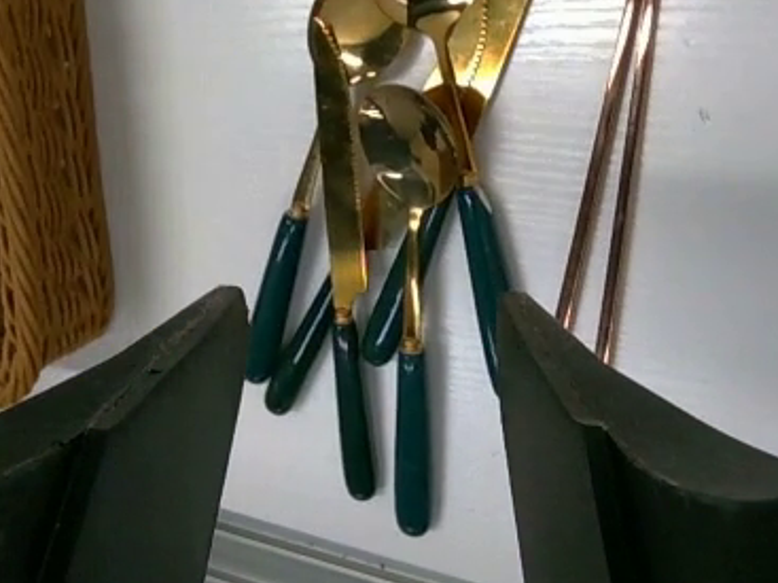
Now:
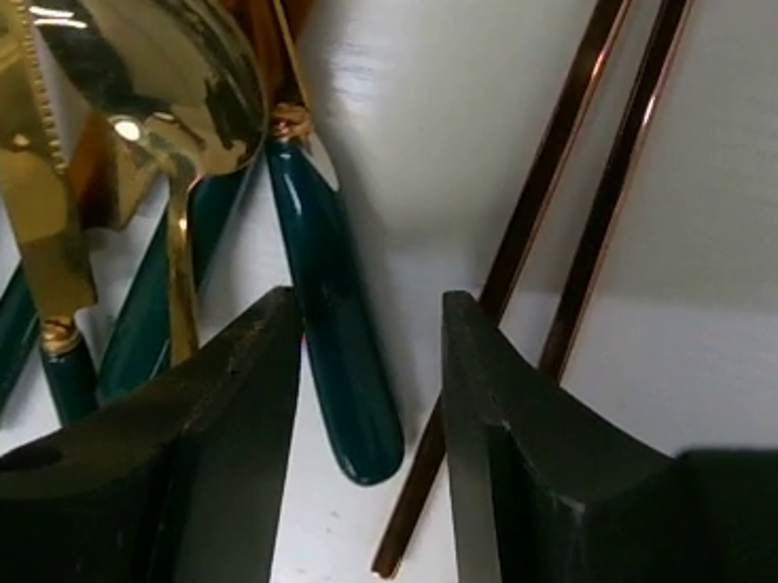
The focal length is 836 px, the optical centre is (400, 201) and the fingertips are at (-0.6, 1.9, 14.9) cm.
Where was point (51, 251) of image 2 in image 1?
[347, 259]
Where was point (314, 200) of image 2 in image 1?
[480, 218]
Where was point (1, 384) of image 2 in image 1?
[304, 363]
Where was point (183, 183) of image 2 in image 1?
[417, 210]
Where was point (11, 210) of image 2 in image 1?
[330, 237]
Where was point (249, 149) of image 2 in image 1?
[450, 191]
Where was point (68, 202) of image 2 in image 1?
[359, 230]
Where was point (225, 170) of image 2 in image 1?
[439, 200]
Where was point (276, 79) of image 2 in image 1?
[462, 156]
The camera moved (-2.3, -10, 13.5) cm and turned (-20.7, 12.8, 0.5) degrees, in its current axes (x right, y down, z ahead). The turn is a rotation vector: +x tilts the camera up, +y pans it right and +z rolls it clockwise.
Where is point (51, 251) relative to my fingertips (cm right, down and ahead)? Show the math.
Match in image 1: (347, 259)
Lens distortion: small
Corrected for the turn = (347, 259) rotated by (20.7, -12.8, -0.5) degrees = (144, -54)
Disparity in y = -54 - 251 = -305 px
Pixels from centre = -54 - 201 = -255 px
Depth = (focal length * move down - pixels from centre * move ahead) / disparity = (836 * (-10) - (-255) * 13.5) / (-305) = (-8360 - (-3442.5)) / (-305) = -4917.5 / (-305) = 16.1 cm
Right of the camera = (x - centre x) * depth / focal length = (51 - 400) * 16.1 / 836 = -6.7 cm
Down from the camera = (y - centre y) * depth / focal length = (251 - 201) * 16.1 / 836 = 1.0 cm
From the fingertips = (right, down, depth) - fingertips = (-6.7, 1.0, 16.1) - (-0.6, 1.9, 14.9) = (-6.1, -0.9, 1.2) cm
Between the fingers? no
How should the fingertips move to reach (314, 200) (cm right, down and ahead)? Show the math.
Match in image 1: (480, 218)
Lens distortion: small
Corrected for the turn = (480, 218) rotated by (20.7, -12.8, -0.5) degrees = (288, -97)
Disparity in y = -97 - 200 = -297 px
Pixels from centre = -97 - 201 = -298 px
Depth = (focal length * move down - pixels from centre * move ahead) / disparity = (836 * (-10) - (-298) * 13.5) / (-297) = (-8360 - (-4023)) / (-297) = -4337 / (-297) = 14.6 cm
Right of the camera = (x - centre x) * depth / focal length = (314 - 400) * 14.6 / 836 = -1.5 cm
Down from the camera = (y - centre y) * depth / focal length = (200 - 201) * 14.6 / 836 = 0.0 cm
From the fingertips = (right, down, depth) - fingertips = (-1.5, 0.0, 14.6) - (-0.6, 1.9, 14.9) = (-0.9, -1.9, -0.3) cm
Between the fingers? maybe
